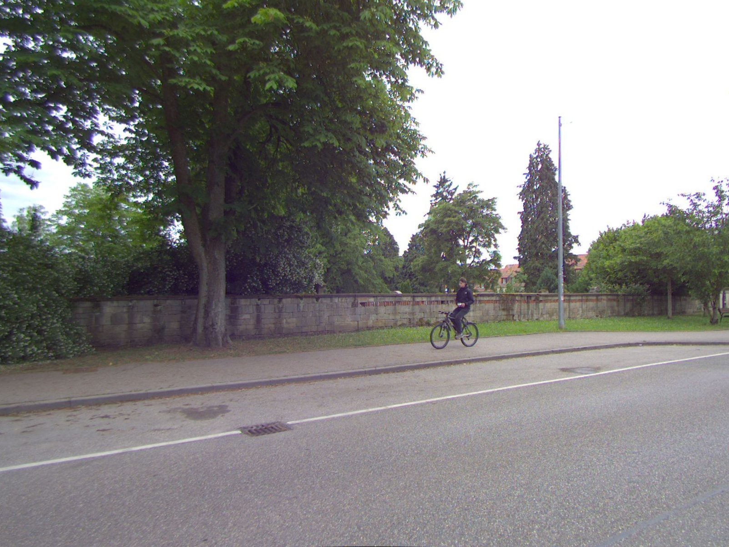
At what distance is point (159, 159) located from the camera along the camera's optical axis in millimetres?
15719

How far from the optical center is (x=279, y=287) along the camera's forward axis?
604 inches

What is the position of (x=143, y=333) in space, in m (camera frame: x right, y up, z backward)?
(-6.22, -1.64, -12.76)

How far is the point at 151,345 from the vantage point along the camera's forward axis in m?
11.5

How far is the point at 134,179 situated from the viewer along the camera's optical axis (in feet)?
51.5

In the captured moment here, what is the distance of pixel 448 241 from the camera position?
199 ft

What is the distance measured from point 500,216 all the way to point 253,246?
47847mm

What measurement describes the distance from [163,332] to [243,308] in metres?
2.35

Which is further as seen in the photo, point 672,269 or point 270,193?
point 672,269

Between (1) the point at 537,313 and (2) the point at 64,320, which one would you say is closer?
(2) the point at 64,320

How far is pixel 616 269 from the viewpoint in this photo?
28.7 metres

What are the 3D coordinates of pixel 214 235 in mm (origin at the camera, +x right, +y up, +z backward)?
(-3983, 966, -12013)

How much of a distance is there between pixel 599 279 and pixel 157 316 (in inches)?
1024

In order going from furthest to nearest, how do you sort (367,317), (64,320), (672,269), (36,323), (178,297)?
(672,269)
(367,317)
(178,297)
(64,320)
(36,323)

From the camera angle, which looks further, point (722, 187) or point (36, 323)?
point (722, 187)

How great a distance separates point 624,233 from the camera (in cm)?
2915

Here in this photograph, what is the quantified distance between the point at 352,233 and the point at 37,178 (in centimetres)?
2814

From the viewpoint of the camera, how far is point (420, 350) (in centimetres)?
1105

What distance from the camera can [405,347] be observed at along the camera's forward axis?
38.7ft

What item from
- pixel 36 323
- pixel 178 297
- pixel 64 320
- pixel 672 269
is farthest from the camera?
pixel 672 269

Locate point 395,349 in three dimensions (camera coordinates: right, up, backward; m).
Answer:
(0.79, -1.85, -11.31)

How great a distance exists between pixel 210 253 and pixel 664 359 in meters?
11.4

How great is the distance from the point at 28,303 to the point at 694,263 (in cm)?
2425
